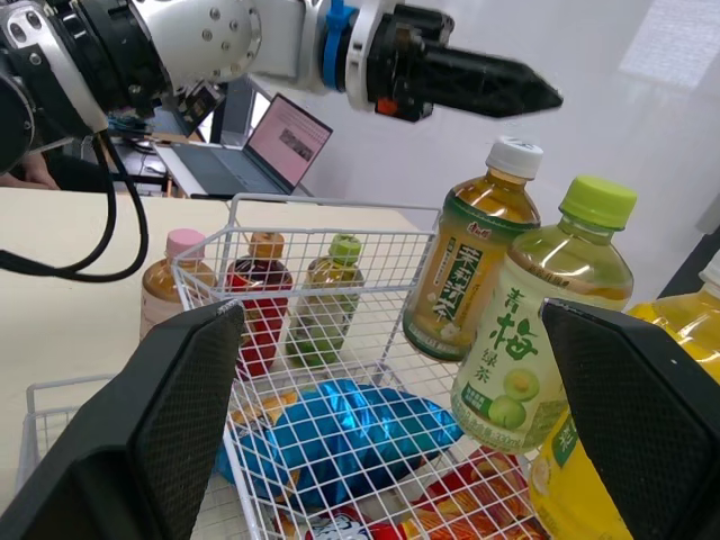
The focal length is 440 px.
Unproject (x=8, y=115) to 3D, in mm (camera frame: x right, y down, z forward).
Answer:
(-160, -72, 197)

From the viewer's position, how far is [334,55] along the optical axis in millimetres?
254

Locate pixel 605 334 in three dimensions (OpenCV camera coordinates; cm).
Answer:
(4.4, 1.1, 7.8)

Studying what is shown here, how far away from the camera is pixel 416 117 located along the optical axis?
10.90 inches

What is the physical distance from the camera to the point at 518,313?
0.745 feet

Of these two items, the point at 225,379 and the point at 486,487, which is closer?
the point at 225,379

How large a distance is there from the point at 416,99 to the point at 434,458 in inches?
9.90

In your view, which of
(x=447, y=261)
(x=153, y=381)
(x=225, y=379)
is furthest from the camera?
(x=447, y=261)

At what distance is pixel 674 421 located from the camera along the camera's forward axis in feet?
0.205

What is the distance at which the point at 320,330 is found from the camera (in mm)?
453

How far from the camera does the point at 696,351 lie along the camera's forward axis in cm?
16.5

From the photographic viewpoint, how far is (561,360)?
9.7 centimetres

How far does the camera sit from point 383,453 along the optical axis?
311mm

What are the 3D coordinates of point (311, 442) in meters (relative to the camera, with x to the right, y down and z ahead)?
(-0.034, 0.113, 0.292)

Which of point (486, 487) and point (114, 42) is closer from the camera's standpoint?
point (114, 42)

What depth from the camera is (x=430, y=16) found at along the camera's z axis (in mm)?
247

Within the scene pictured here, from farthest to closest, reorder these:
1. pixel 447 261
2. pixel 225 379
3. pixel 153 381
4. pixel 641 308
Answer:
pixel 447 261 → pixel 641 308 → pixel 225 379 → pixel 153 381

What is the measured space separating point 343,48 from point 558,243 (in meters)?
0.161

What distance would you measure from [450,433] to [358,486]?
0.257 feet

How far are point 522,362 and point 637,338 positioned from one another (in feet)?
0.542

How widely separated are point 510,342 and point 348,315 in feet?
0.780

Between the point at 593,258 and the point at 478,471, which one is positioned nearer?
the point at 593,258

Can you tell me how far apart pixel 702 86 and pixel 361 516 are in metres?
0.749
